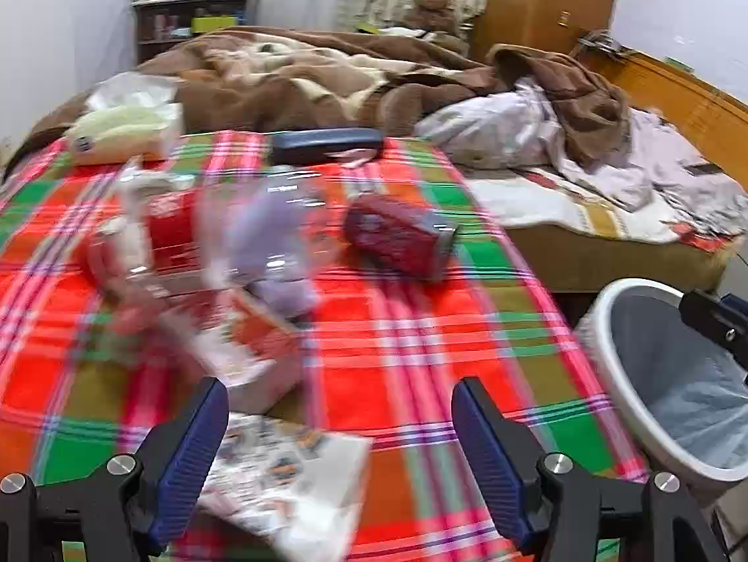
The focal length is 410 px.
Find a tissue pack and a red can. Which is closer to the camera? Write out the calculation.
Tissue pack: pixel (124, 131), depth ≈ 40.3 cm
Red can: pixel (400, 237), depth ≈ 29.3 cm
Compare the depths: 29.3 < 40.3
Answer: red can
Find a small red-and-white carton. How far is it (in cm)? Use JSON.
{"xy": [255, 349], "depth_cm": 20.4}
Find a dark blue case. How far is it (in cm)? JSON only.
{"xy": [324, 144], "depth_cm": 45.1}
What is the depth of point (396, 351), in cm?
25.7
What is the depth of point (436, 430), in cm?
21.5
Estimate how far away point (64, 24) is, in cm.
114.5
